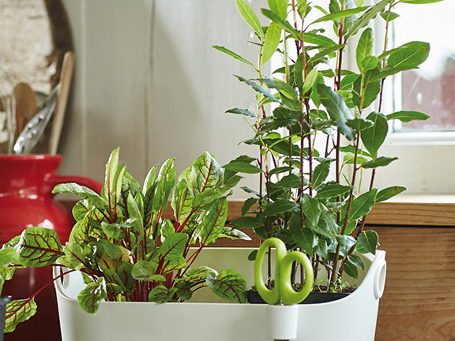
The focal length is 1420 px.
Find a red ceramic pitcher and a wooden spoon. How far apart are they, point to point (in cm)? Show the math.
Red ceramic pitcher: pixel (5, 219), depth ≈ 185.0 cm
Wooden spoon: pixel (61, 102), depth ≈ 203.0 cm
Offset in the image plane ≈ 17.3 cm
Depth offset = 203.0 − 185.0 = 18.0 cm
Total distance = √(offset in the image plane² + depth offset²) = √(17.3² + 18.0²) = 25.0 cm
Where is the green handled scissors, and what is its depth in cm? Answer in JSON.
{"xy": [283, 294], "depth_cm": 152.9}
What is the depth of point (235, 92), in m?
1.891
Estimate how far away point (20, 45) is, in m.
2.098
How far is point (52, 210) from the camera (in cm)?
188.6
